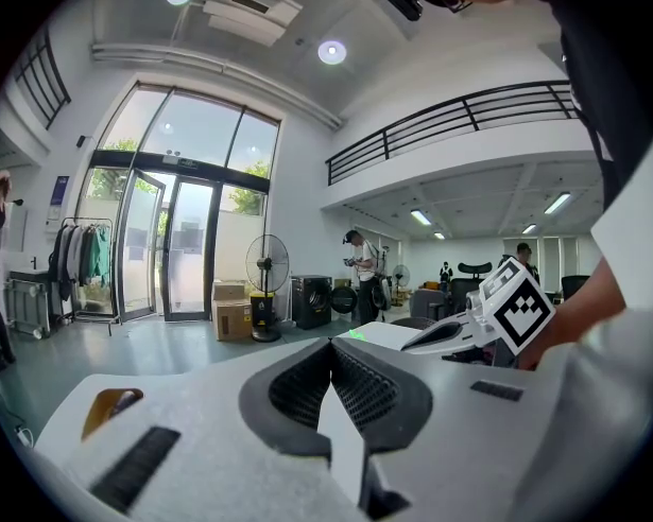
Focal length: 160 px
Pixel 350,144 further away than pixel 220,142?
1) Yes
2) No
1) Yes

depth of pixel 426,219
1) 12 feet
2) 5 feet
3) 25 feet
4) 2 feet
1) 12 feet

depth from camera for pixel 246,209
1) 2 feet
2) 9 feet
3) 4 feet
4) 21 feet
2) 9 feet

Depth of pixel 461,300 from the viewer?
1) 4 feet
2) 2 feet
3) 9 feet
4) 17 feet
1) 4 feet

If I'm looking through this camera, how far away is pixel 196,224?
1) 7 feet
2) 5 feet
1) 7 feet

